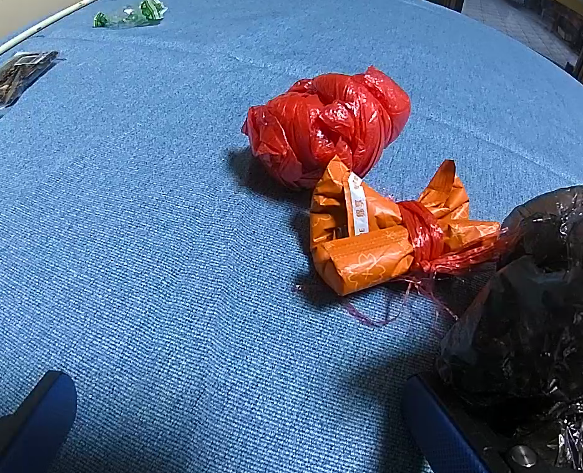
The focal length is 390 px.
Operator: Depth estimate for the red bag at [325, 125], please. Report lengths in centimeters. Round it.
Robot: 15cm
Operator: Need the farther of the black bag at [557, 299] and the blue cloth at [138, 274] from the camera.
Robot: the blue cloth
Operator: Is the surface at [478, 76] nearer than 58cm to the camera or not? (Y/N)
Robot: Y
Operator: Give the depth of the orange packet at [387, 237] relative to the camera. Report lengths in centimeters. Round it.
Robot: 14cm
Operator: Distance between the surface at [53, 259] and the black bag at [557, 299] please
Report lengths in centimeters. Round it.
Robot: 18cm
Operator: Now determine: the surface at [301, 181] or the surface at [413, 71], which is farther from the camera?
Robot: the surface at [413, 71]
